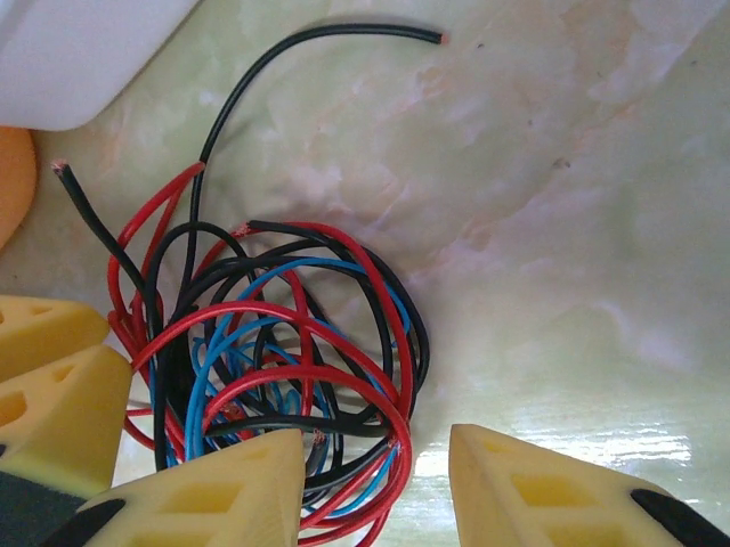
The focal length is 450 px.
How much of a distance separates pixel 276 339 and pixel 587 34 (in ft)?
0.450

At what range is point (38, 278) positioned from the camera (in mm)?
243

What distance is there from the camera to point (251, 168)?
6.71 inches

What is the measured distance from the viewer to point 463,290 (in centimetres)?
14.0

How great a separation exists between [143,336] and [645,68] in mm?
173

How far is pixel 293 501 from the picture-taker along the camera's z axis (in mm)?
85

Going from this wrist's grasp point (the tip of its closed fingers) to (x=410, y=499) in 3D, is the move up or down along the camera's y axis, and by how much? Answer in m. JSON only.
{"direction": "down", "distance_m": 0.044}

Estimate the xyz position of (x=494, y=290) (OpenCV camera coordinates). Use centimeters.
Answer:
(3.9, 0.5, 13.6)

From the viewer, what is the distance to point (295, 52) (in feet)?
0.512

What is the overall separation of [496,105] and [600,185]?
0.037 metres

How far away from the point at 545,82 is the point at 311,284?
100 mm

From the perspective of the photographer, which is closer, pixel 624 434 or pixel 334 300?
pixel 624 434

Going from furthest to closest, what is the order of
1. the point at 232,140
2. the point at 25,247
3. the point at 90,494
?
1. the point at 25,247
2. the point at 232,140
3. the point at 90,494

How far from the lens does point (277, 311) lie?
0.419ft

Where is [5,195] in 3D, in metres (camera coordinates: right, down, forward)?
(-0.175, -0.038, 0.212)

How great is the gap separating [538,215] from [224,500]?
0.107 meters

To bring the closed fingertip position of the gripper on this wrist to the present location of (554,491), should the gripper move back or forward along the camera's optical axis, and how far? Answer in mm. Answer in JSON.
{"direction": "back", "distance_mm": 21}

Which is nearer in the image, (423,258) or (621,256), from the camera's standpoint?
(621,256)

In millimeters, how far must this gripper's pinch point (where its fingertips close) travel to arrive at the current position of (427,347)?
57

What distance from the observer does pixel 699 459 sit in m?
0.118

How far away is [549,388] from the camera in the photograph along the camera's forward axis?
0.132m

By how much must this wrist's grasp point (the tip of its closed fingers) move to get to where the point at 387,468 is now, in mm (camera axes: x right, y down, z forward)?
(4, 26, 48)

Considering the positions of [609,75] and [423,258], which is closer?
[609,75]

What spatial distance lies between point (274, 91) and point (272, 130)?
0.54 inches

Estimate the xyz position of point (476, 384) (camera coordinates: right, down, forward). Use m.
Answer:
(0.035, 0.035, 0.142)

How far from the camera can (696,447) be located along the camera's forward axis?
0.118 metres

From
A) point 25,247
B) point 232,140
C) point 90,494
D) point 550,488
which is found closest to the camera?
point 550,488
